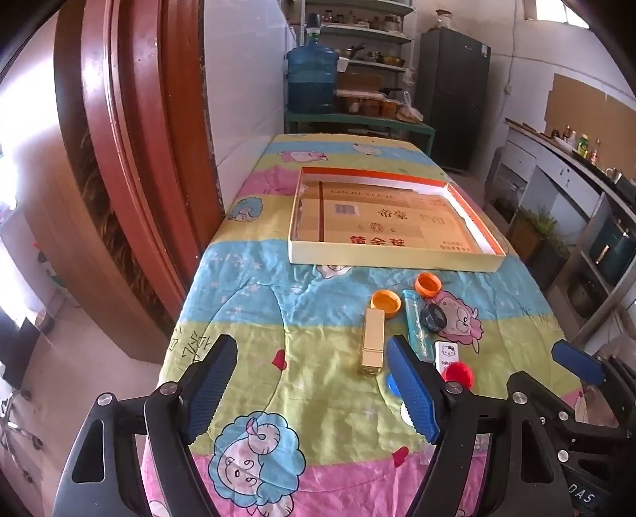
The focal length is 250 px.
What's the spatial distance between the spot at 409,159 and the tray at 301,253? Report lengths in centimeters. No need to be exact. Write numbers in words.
fifty-three centimetres
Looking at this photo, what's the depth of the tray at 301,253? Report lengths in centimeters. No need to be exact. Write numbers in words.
twenty-seven centimetres
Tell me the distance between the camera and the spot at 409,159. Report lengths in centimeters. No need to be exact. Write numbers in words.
sixty-one centimetres
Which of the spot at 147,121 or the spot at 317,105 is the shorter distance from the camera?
the spot at 147,121
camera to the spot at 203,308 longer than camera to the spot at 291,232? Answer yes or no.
no
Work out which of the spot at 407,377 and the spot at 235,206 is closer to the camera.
the spot at 407,377
